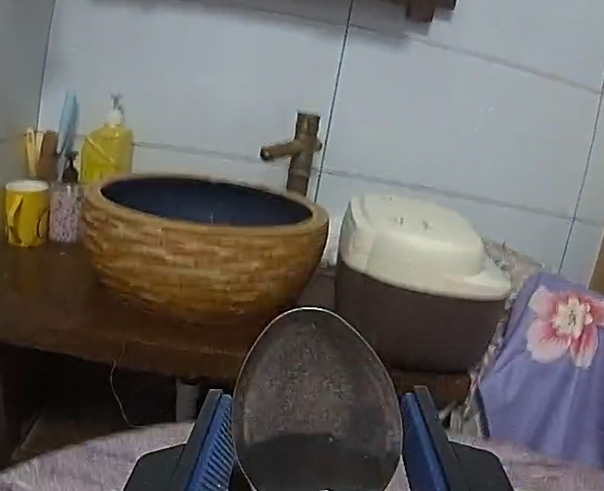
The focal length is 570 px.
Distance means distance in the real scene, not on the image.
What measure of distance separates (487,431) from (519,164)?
63.9 cm

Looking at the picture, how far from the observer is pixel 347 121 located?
3.596 feet

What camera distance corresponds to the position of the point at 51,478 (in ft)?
1.328

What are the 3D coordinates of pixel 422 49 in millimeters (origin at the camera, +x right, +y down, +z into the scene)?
(239, -395, 1063)

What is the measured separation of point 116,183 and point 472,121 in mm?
710

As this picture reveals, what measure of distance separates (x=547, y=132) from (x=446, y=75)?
26.3cm

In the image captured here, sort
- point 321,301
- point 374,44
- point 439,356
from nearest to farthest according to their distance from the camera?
point 439,356, point 321,301, point 374,44

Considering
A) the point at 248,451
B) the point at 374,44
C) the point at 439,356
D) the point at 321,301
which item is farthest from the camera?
the point at 374,44

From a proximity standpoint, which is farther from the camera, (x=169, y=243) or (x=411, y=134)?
(x=411, y=134)

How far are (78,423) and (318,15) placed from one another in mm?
872

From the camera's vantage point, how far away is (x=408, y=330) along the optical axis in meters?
0.692

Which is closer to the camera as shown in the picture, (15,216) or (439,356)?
(439,356)

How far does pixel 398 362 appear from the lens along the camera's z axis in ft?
2.361

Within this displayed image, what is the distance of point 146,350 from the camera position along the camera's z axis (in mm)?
686

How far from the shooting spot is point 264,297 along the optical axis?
0.766 metres

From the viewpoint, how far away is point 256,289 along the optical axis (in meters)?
0.747

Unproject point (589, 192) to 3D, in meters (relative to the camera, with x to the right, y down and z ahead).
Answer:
(0.659, -0.126, 1.171)

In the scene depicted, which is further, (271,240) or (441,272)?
(271,240)

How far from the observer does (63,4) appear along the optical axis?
98.6 centimetres

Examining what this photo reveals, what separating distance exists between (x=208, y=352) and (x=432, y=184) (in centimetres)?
65.0

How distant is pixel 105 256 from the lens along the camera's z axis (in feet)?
2.425

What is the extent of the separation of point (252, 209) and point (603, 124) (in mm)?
809

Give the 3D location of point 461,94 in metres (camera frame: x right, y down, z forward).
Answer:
(0.324, -0.312, 1.094)
